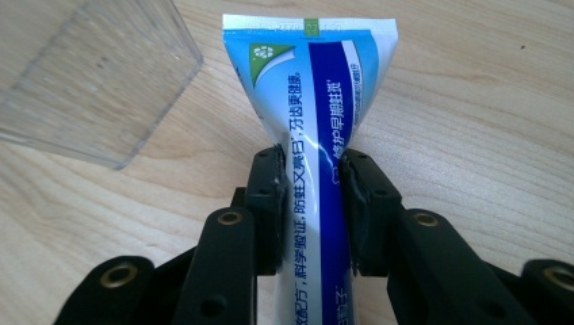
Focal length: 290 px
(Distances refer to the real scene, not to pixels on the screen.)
* **Distance (the point at column 180, row 217, the point at column 272, row 289):** 6 cm
* **farther from lens, the point at column 260, row 285 or the point at column 192, row 203:** the point at column 192, row 203
* **the point at column 180, row 217 distance from viewpoint:** 15 cm
